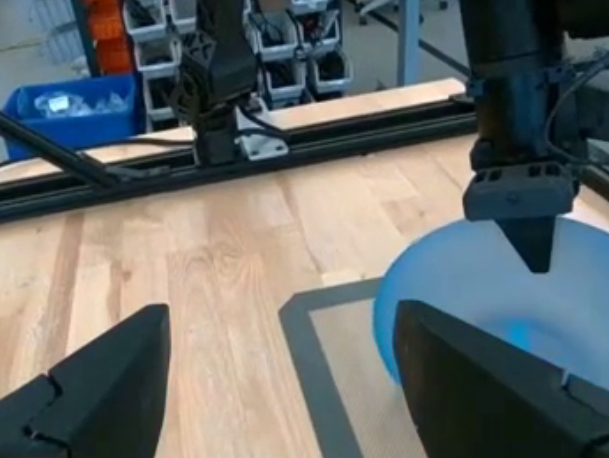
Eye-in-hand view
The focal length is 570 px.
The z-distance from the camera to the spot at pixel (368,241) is 0.577 metres.
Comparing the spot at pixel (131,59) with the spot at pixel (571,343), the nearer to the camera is the spot at pixel (571,343).
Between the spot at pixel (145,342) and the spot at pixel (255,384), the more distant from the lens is the spot at pixel (255,384).
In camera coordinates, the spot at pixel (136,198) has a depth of 0.678 metres.
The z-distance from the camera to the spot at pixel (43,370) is 0.451 metres.
